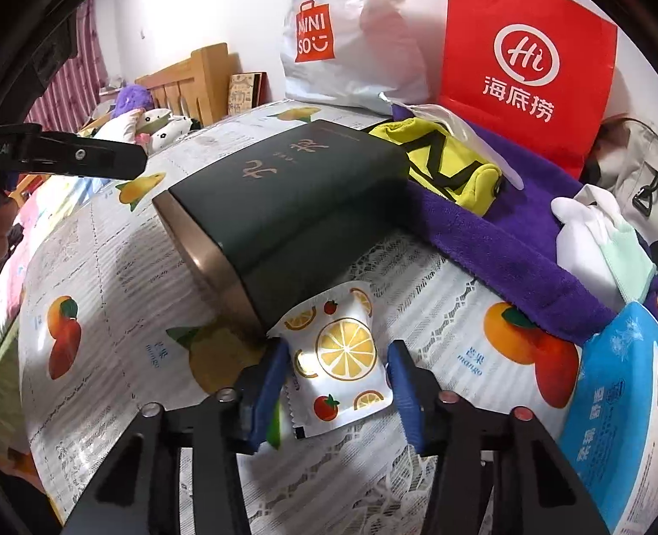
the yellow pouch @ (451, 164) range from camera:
18.2 cm
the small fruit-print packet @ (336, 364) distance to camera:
10.8 cm
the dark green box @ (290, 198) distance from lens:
9.9 cm
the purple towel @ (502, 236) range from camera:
12.2 cm
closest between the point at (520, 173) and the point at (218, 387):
the point at (218, 387)
